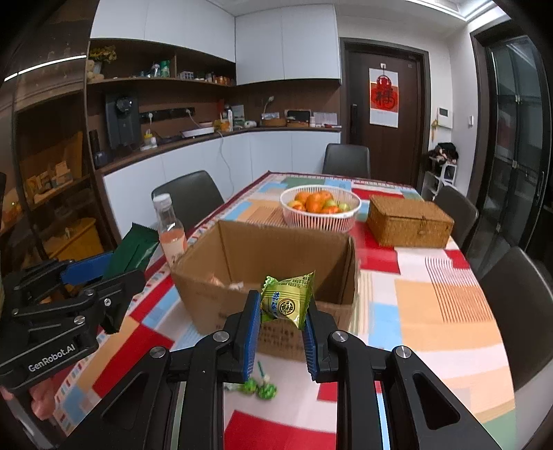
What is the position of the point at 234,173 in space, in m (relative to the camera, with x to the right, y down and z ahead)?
(-0.406, -0.580, 1.829)

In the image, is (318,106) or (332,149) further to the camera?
(318,106)

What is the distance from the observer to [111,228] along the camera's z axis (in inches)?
33.80

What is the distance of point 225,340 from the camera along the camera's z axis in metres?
0.073

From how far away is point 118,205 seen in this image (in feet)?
2.602

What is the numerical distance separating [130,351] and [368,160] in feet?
6.045

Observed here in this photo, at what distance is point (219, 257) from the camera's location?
1.258 ft

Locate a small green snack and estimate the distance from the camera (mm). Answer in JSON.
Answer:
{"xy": [287, 299], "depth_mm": 103}

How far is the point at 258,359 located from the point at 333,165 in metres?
1.612

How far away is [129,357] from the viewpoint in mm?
267

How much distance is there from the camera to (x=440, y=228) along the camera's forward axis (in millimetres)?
489

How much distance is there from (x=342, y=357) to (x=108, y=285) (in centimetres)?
13.2

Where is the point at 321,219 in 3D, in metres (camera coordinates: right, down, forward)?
(0.112, -0.050, 0.560)

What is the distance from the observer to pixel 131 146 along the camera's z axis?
1103mm

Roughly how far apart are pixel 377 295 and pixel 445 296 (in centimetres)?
17.8

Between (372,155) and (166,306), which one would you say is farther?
(372,155)

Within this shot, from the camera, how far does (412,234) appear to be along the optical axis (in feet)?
1.678

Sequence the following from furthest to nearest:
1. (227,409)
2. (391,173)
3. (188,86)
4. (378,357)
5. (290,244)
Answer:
(391,173) > (188,86) > (290,244) > (227,409) > (378,357)
